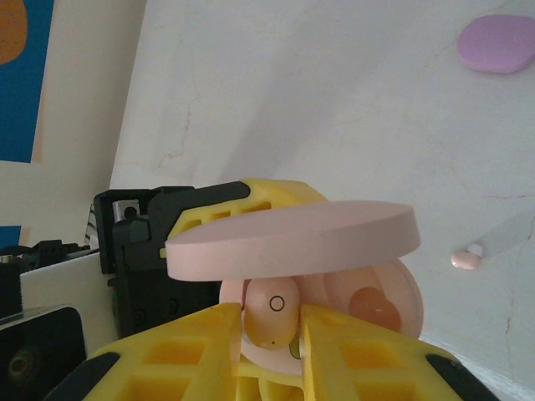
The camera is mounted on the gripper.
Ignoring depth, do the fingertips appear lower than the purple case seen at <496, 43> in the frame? Yes.
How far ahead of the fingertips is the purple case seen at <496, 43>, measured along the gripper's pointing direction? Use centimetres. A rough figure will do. 23cm more.
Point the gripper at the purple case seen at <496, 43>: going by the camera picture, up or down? Up.
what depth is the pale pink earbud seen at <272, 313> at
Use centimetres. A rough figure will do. It's roughly 9cm from the lens.
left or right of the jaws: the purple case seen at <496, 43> My answer: right.
